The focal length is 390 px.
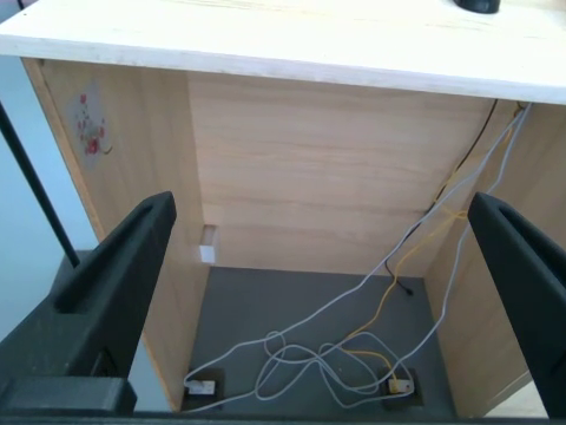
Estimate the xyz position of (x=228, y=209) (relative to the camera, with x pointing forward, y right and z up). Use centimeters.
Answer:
(112.1, -15.2, 0.6)

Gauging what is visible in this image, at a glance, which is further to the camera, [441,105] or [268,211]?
[268,211]

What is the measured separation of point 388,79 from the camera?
0.33m

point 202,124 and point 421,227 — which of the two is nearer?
point 202,124

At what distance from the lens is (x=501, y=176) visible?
917mm

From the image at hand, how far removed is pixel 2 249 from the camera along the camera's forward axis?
4.316 ft

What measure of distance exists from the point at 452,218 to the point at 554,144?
0.39 metres

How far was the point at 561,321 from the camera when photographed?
0.285 feet

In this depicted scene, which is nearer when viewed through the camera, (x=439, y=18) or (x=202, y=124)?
(x=439, y=18)

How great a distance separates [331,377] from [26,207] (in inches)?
46.30

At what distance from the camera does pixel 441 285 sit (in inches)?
46.31

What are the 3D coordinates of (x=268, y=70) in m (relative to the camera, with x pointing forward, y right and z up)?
(0.327, -0.012, 0.115)

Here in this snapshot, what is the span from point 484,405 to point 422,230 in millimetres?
468

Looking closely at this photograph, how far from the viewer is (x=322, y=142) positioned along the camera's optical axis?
0.95 meters

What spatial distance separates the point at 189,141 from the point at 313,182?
327mm

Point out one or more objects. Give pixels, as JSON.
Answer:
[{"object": "cables", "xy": [356, 342]}]

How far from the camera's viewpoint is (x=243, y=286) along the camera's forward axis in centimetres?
125.6

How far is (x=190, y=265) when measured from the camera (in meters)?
1.01
